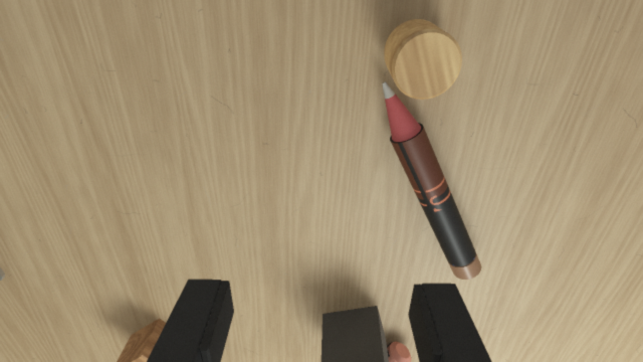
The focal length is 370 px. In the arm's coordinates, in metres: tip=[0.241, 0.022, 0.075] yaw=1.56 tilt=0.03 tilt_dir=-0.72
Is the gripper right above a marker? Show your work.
Marker: at (430, 187)
Spot straight below the gripper: (327, 148)
Error right in the picture ≈ 0.049 m
Error up in the picture ≈ -0.011 m
Picture right, in the arm's axes = (cos(yaw), sin(yaw)) = (cos(1.56), sin(1.56)) = (0.011, 1.000)
Picture up, in the arm's axes = (-sin(yaw), cos(yaw)) = (-1.000, 0.011)
Move = error right × picture right + error up × picture up = 0.049 × (0.011, 1.000) + (-0.011) × (-1.000, 0.011) = (0.012, 0.049) m
Goal = tip + move = (0.241, 0.022) + (0.012, 0.049) = (0.253, 0.071) m
Length of the move = √(0.012² + 0.049²) = 0.050 m
Lined up (within 0.02 m)? 0.050 ≥ 0.02, so no
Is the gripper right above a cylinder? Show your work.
Cylinder: at (422, 58)
Spot straight below the gripper: (327, 148)
Error right in the picture ≈ 0.033 m
Error up in the picture ≈ 0.049 m
Picture right, in the arm's axes = (cos(yaw), sin(yaw)) = (cos(1.56), sin(1.56)) = (0.011, 1.000)
Picture up, in the arm's axes = (-sin(yaw), cos(yaw)) = (-1.000, 0.011)
Move = error right × picture right + error up × picture up = 0.033 × (0.011, 1.000) + 0.049 × (-1.000, 0.011) = (-0.049, 0.034) m
Goal = tip + move = (0.241, 0.022) + (-0.049, 0.034) = (0.192, 0.056) m
Length of the move = √((-0.049)² + 0.034²) = 0.060 m
Lined up (within 0.02 m)? 0.060 ≥ 0.02, so no
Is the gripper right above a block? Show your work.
Block: at (354, 336)
Spot straight below the gripper: (327, 148)
Error right in the picture ≈ 0.019 m
Error up in the picture ≈ -0.118 m
Picture right, in the arm's axes = (cos(yaw), sin(yaw)) = (cos(1.56), sin(1.56)) = (0.011, 1.000)
Picture up, in the arm's axes = (-sin(yaw), cos(yaw)) = (-1.000, 0.011)
Move = error right × picture right + error up × picture up = 0.019 × (0.011, 1.000) + (-0.118) × (-1.000, 0.011) = (0.118, 0.018) m
Goal = tip + move = (0.241, 0.022) + (0.118, 0.018) = (0.359, 0.040) m
Length of the move = √(0.118² + 0.018²) = 0.119 m
Lined up (within 0.02 m)? 0.119 ≥ 0.02, so no
